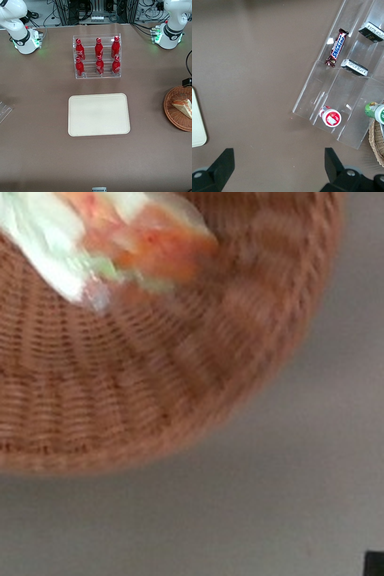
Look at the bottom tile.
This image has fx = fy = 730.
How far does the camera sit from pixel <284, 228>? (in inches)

Approximately 13.8 in.

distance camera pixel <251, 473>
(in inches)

Approximately 18.1 in.

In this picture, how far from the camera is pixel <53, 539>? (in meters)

Approximately 0.486 m.

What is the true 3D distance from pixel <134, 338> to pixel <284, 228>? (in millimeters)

Approximately 108 mm.

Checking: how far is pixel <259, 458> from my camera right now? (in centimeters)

Approximately 45.4 cm.

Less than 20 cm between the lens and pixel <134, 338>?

No.

